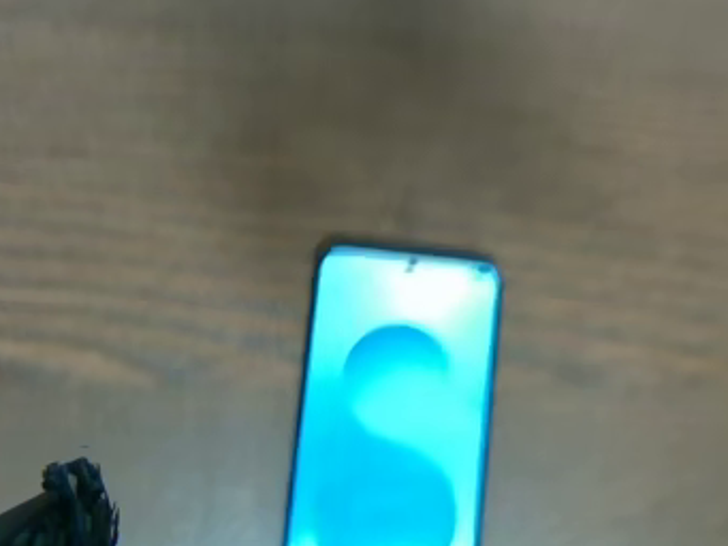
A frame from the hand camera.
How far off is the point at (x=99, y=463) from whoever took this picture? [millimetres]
271 mm
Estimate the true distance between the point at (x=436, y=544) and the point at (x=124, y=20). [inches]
9.6 in
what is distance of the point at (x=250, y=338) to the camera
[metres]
0.280 m
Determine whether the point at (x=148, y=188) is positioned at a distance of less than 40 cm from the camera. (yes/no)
Yes
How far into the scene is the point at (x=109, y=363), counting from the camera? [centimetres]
27.6 cm
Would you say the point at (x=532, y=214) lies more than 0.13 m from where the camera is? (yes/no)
Yes
